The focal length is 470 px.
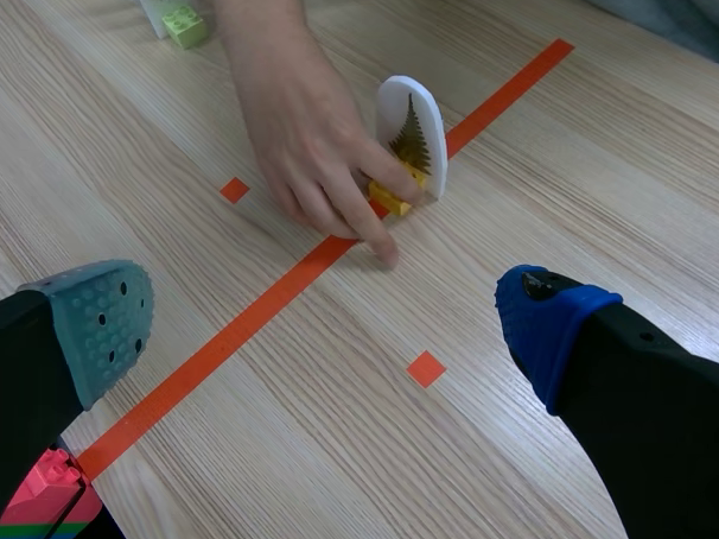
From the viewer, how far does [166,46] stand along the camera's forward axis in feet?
1.59

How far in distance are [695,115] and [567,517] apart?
1.144 feet

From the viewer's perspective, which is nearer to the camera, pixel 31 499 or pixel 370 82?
pixel 31 499

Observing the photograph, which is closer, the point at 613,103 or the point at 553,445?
the point at 553,445

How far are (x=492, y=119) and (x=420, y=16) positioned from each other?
15.5 centimetres

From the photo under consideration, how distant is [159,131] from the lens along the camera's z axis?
43.4 cm

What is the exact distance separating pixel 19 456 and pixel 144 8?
51.4 cm

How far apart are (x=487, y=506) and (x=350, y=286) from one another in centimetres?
17.1

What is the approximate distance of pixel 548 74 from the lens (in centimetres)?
42.6

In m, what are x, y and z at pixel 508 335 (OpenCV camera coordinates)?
(0.037, 0.016, 0.114)

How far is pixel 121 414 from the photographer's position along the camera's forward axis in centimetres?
32.1

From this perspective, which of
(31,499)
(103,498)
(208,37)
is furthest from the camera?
(208,37)

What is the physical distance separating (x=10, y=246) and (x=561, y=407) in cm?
44.9

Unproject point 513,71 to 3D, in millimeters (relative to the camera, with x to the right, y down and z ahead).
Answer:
(144, -185, 430)

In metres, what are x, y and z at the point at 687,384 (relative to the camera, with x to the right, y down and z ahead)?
(0.047, 0.016, 0.065)

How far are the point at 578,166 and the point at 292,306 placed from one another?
10.20 inches

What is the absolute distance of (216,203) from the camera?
39.2 centimetres

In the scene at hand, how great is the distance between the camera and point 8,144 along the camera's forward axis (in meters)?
0.44

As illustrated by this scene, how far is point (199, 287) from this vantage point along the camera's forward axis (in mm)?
359

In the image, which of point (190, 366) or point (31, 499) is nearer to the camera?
point (31, 499)

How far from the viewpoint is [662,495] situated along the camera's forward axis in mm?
71

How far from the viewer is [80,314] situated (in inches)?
3.57

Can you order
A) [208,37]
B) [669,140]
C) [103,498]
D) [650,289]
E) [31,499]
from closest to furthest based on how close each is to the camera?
[31,499]
[103,498]
[650,289]
[669,140]
[208,37]
